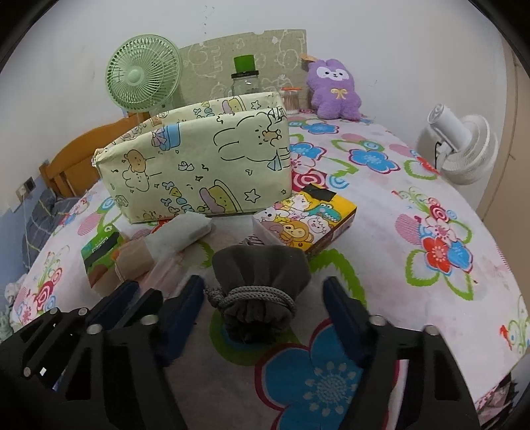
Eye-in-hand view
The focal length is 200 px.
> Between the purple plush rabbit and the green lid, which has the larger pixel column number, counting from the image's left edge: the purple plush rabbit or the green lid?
The purple plush rabbit.
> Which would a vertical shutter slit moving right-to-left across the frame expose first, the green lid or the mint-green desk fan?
The green lid.
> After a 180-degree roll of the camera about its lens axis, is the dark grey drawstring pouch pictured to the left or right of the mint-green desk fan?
Left.
